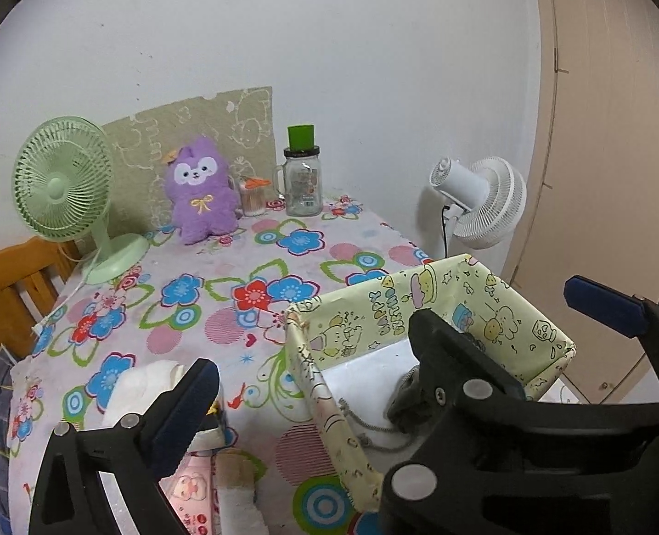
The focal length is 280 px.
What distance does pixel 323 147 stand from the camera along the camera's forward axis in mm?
671

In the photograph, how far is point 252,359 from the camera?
0.290 m

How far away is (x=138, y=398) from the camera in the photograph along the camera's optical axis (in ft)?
0.613

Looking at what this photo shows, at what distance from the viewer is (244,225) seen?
1.867 ft

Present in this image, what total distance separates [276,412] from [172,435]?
0.189 metres

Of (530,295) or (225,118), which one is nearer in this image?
(225,118)

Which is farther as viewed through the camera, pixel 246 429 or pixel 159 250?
pixel 159 250

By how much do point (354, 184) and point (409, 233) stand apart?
291mm

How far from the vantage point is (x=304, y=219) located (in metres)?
0.581

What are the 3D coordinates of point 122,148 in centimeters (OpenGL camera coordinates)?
(-46.4, 27.3, -46.8)

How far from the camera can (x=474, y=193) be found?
2.251 feet

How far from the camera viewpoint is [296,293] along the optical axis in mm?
383

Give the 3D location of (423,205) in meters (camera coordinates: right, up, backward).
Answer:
(0.309, 0.207, -0.889)

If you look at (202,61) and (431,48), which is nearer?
(202,61)

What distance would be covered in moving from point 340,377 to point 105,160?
0.470 meters

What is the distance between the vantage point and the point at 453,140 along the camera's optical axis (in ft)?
2.609

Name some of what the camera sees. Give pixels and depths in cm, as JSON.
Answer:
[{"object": "box", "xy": [391, 309], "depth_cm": 25.4}]

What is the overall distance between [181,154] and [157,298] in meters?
0.316
